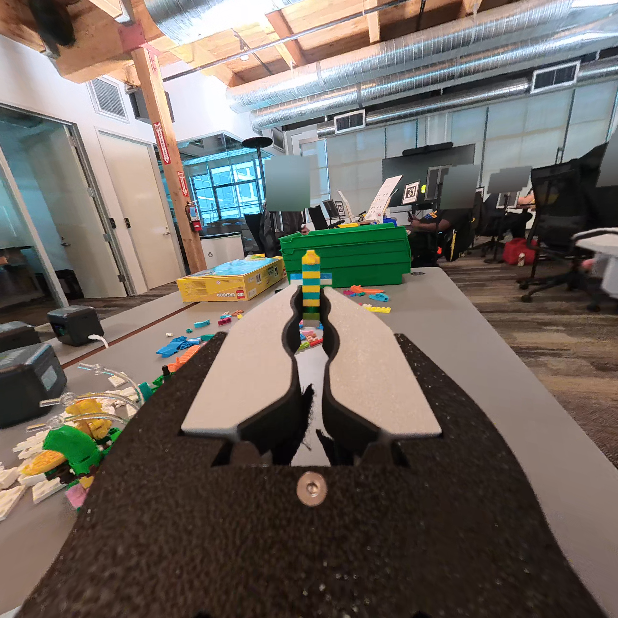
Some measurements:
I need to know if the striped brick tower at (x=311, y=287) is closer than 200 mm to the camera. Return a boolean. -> true
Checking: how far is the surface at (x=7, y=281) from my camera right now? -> 298.2 cm
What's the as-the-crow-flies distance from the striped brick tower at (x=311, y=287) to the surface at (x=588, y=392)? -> 170.1 cm
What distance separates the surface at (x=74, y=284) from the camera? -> 430.5 cm
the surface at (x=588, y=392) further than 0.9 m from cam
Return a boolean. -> true
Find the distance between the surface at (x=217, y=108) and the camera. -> 421.6 cm
